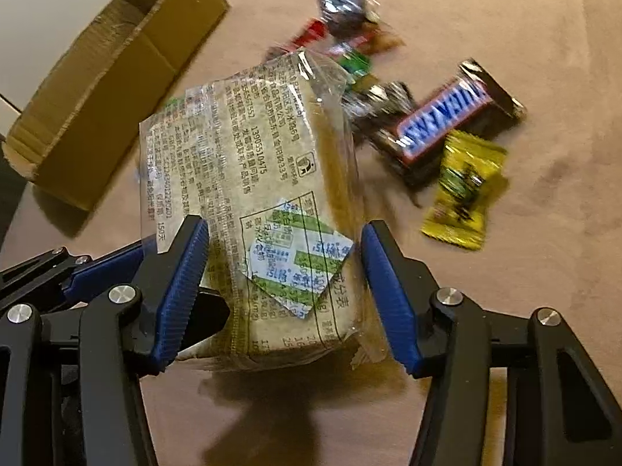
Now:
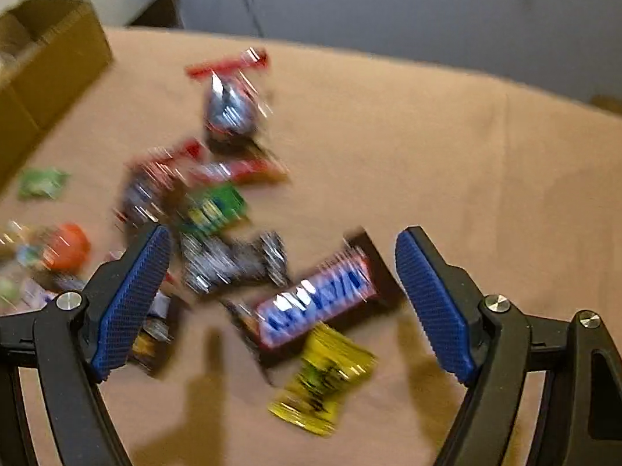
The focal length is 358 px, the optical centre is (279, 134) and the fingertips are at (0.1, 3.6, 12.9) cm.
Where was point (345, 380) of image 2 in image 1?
[484, 182]
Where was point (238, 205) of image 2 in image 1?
[365, 67]
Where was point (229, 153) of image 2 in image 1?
[348, 33]
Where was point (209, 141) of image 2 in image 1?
[330, 25]
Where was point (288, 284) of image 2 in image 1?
[416, 108]
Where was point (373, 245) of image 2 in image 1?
[484, 70]
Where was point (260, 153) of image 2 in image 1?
[375, 26]
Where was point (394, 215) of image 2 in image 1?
[499, 50]
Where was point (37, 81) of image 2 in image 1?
[164, 28]
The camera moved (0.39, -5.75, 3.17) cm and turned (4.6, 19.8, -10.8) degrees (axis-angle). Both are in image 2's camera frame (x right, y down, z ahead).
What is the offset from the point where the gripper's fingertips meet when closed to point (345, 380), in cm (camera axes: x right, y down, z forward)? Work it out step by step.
Match in image 1: (484, 182)
Lens distortion: too large to triangulate
Depth by eye ≈ 11.7 cm
Right of the camera ≈ 2.7 cm
Down from the camera ≈ 9.9 cm
Offset = (right, down, depth) − fingertips = (2.7, 9.9, 11.7) − (0.1, 3.6, 12.9) = (2.6, 6.3, -1.2) cm
Between the fingers? no
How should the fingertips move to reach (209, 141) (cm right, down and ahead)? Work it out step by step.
Match in image 1: (330, 25)
Lens distortion: small
With the camera's turn undone = (330, 25) rotated by (-4.6, -19.8, 10.8) degrees = (223, 55)
Parallax in y = 55 − 141 = -86 px
Pixels from centre = 55 − 134 = -79 px
Depth = (focal length × move down − pixels from centre × move ahead) / parallax = (358 × (-5.75) − (-79) × 3.17) / (-86) = (-2058.5 − (-250.43)) / (-86) = -1808.07 / (-86) = 21.0 cm
Right of the camera = (x − centre x) × depth / focal length = (209 − 279) × 21.0 / 358 = -4.1 cm
Down from the camera = (y − centre y) × depth / focal length = (141 − 134) × 21.0 / 358 = 0.4 cm
Offset = (right, down, depth) − fingertips = (-4.1, 0.4, 21.0) − (0.1, 3.6, 12.9) = (-4.2, -3.2, 8.1) cm
Between the fingers? no
